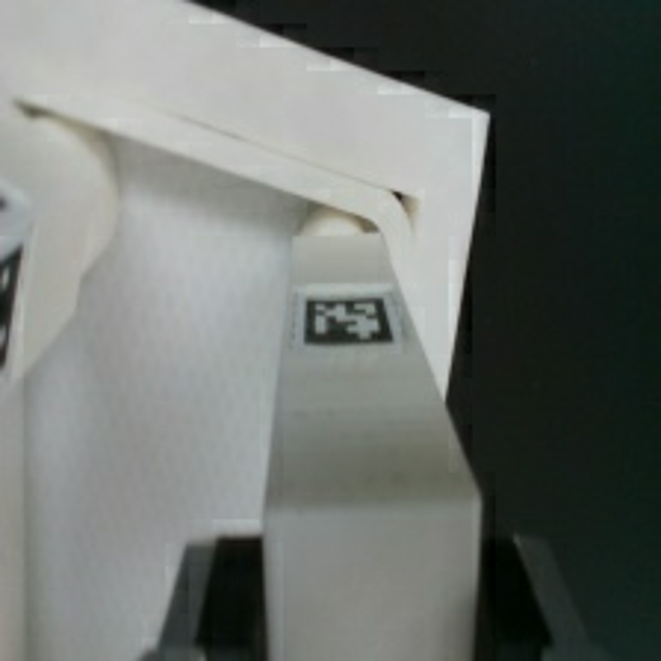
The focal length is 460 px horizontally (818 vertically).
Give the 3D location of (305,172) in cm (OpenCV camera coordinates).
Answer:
(-1.0, -3.0, 16.3)

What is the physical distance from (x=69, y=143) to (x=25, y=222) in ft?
0.14

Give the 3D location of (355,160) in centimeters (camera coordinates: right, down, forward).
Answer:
(0.7, -3.2, 16.3)

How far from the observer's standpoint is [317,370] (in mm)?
90

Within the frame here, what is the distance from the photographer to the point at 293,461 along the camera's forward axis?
72 millimetres

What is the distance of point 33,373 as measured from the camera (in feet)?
0.64

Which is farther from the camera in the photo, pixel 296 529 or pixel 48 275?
pixel 48 275

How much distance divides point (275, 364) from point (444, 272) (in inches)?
2.95

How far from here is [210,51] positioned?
153mm

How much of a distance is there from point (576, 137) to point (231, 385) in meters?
0.16

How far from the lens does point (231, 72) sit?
0.15 m

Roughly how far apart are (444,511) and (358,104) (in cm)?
11.0

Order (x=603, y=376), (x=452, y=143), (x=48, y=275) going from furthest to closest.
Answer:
(x=603, y=376)
(x=452, y=143)
(x=48, y=275)

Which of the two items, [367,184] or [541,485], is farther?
[541,485]

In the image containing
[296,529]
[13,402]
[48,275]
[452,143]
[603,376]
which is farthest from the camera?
[603,376]

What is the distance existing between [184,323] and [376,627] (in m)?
0.15

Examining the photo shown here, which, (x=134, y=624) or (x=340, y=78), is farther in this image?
(x=134, y=624)

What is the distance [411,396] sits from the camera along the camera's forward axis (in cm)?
8.4

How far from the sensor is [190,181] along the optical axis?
18.6 cm

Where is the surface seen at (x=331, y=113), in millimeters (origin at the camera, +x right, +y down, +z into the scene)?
(-1, -41, 159)

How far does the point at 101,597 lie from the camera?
21.6 cm

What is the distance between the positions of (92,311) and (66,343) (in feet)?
0.05

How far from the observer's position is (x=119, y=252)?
0.621 ft
